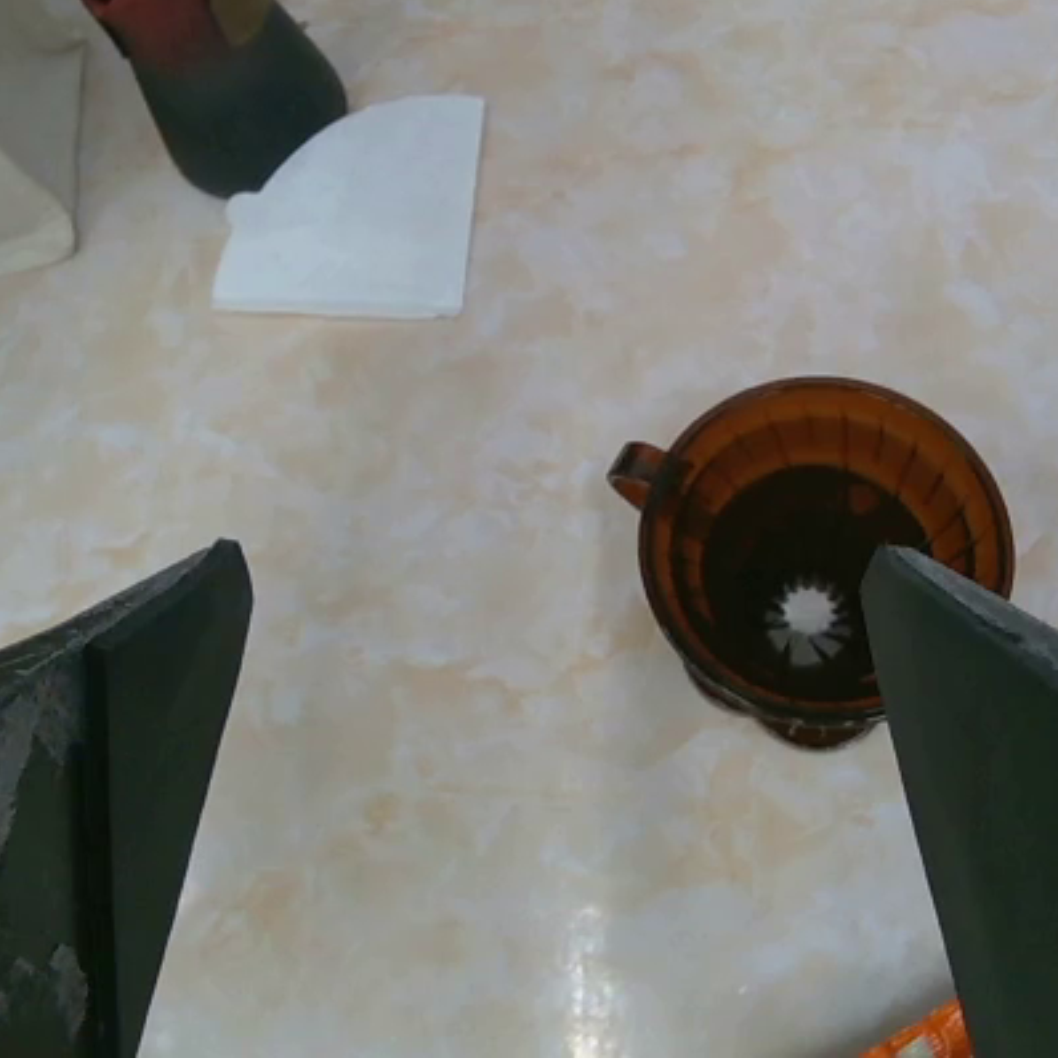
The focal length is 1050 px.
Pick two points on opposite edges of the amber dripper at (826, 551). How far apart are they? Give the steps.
True size ≈ 10.5 cm
Opposite edges: (659, 628), (990, 476)
Size in pixels = sqrt((990 - 659)^2 + (628 - 476)^2) = 364 px
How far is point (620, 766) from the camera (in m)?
0.362
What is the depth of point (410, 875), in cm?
35.7
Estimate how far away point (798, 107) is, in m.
0.470
